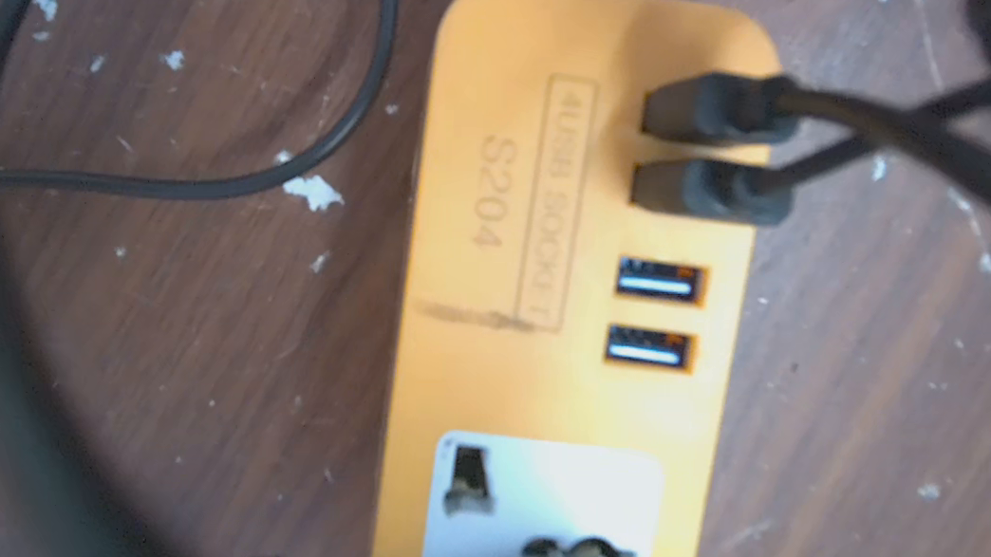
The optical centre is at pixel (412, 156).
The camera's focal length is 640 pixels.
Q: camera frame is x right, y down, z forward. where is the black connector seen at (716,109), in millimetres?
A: (39, -10, 83)
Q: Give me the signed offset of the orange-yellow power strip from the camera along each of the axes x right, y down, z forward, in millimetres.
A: (23, 15, 95)
